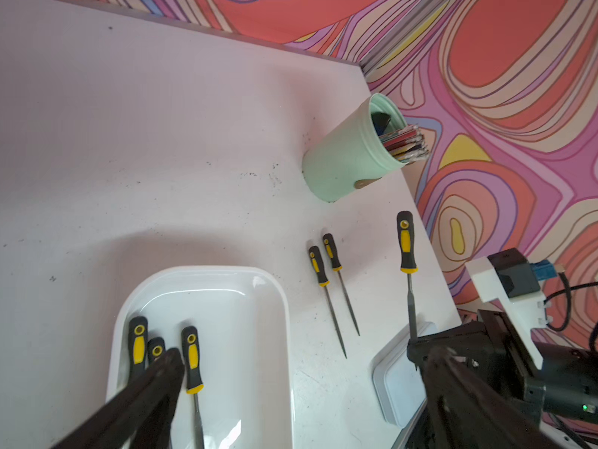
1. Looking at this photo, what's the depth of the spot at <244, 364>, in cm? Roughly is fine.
The depth is 31 centimeters.
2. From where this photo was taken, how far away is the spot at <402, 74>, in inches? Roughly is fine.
Around 27 inches.
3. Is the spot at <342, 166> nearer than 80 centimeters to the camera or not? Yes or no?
Yes
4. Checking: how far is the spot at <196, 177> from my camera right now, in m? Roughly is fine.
Roughly 0.34 meters.
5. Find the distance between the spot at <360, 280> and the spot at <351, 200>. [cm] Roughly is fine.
Just about 15 centimeters.
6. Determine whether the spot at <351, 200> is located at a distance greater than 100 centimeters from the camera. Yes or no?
No
